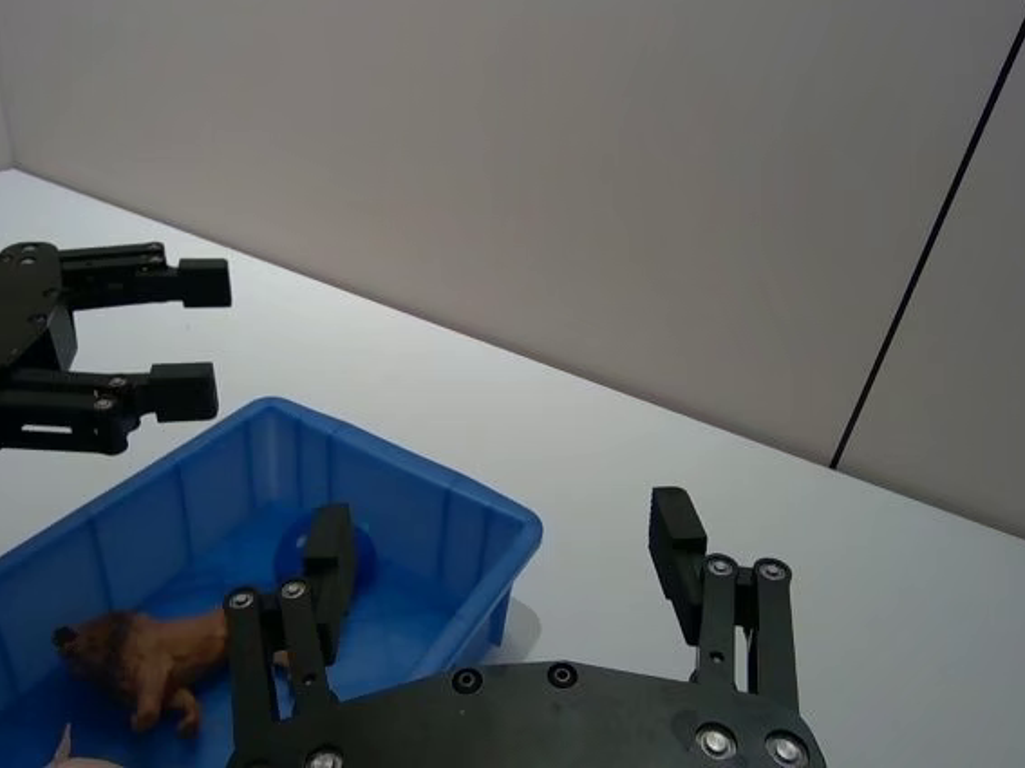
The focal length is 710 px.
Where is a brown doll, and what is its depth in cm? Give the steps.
Pixel: (149, 660)
Opposite edges: (139, 613), (141, 730)
Size in pixels = sqrt((141 - 139)**2 + (730 - 613)**2) = 117 px
Physical size ~ 4.7 cm
Depth = focal length * physical size / size in pixels = 710 * 4.7 / 117 = 28.5 cm
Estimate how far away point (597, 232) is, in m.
0.544
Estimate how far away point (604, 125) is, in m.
0.510
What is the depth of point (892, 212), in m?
0.440
